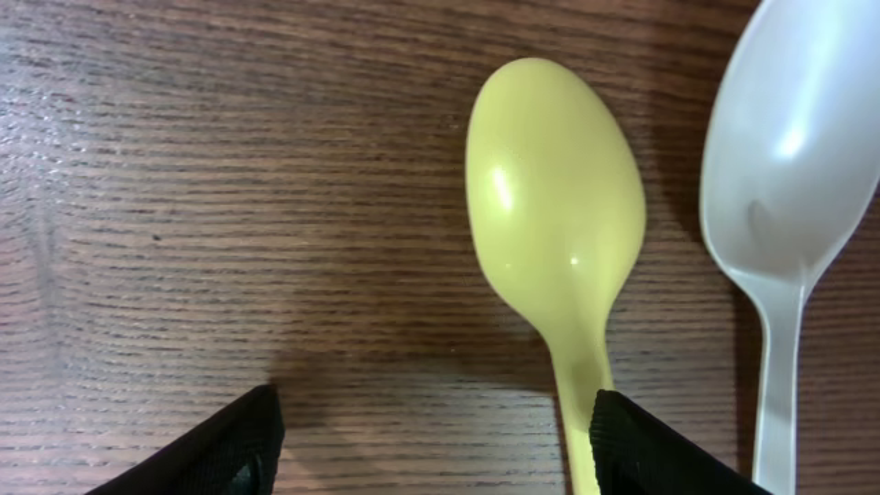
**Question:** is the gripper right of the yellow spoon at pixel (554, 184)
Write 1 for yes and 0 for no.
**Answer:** 0

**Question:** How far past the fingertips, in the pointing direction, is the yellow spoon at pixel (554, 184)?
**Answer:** 7 mm

